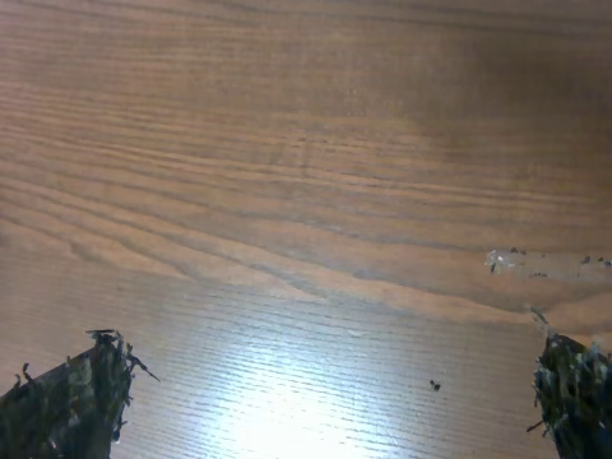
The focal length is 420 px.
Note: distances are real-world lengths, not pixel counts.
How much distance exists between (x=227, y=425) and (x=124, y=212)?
176 mm

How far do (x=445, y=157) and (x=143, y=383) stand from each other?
27.3 centimetres

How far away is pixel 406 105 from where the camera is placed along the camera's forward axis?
0.900 ft

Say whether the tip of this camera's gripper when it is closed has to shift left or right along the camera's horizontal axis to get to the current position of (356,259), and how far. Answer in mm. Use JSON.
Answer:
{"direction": "right", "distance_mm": 31}

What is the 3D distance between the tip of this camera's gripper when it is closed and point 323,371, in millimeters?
200

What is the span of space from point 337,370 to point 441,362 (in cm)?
7.0

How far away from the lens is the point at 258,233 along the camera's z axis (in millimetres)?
297

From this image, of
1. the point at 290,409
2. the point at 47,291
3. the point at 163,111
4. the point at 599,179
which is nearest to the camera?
the point at 599,179

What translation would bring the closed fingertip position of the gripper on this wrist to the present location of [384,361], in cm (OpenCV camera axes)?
(4.9, 5.4, 18.0)

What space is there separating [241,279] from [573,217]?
0.729ft

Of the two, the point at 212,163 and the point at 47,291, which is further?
the point at 47,291

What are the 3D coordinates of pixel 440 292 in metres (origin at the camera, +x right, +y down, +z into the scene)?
(0.088, 0.041, 0.267)

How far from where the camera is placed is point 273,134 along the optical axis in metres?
0.296

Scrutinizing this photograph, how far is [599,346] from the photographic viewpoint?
24.5 centimetres

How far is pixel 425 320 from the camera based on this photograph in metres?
0.269

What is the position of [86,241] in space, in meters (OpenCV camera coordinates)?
(-0.172, 0.009, 0.329)

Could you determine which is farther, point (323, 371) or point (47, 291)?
point (47, 291)

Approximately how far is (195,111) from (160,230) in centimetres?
9.2

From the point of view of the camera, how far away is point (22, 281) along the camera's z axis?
1.124 feet

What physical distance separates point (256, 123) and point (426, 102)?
0.119 m

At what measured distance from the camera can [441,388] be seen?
0.266m

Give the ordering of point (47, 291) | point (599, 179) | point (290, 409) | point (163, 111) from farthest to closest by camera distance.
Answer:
point (47, 291), point (163, 111), point (290, 409), point (599, 179)

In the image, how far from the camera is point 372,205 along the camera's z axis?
0.279 m

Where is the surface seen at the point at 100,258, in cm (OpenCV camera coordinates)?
(-15.9, 2.2, 32.6)

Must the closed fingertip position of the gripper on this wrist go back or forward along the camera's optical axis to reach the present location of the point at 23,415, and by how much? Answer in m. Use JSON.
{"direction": "back", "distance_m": 0.029}

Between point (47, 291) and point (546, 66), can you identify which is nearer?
point (546, 66)

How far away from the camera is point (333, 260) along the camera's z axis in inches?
11.19
